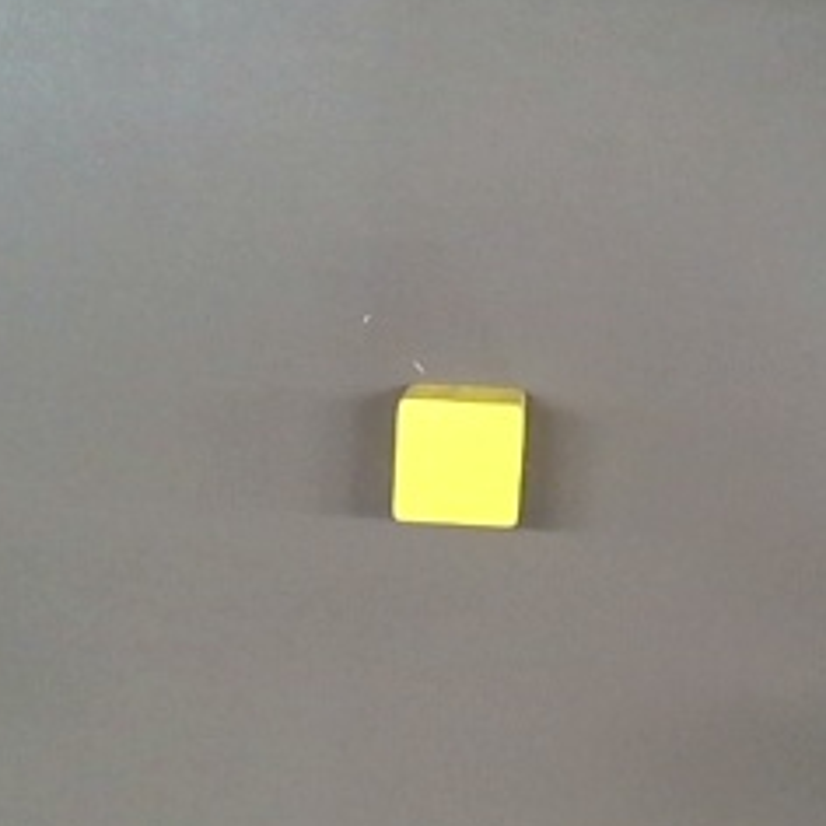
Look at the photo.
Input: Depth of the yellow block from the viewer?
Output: Around 0.529 m.
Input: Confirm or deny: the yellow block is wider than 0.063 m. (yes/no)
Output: No.
